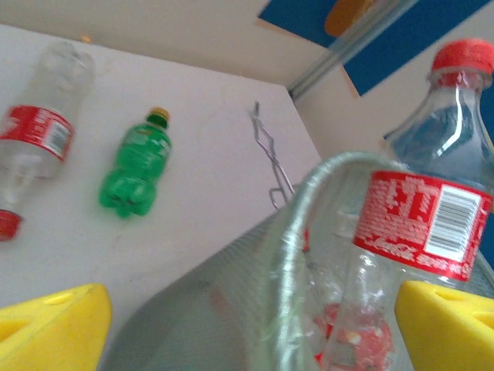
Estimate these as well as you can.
The green bottle is fixed in place; which horizontal direction should the red label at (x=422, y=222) be shifted to reach it?

left

Is the width of the green bottle under 68 mm?

Yes

The red label is where the yellow cap at (x=160, y=111) has to end up. Which way does it move, left or right?

right

For the yellow cap at (x=160, y=111) to reach the red label, which vertical direction in the image does it need to move?

down

Quick one: is the yellow cap at (x=160, y=111) farther from the lens than the red label, or closer?

farther

If a person carried the red label to the green bottle, would they be moving it farther from the camera or closer to the camera?

farther

can you tell me if the green bottle is down or up from the yellow cap at (x=160, y=111) in the picture?

down

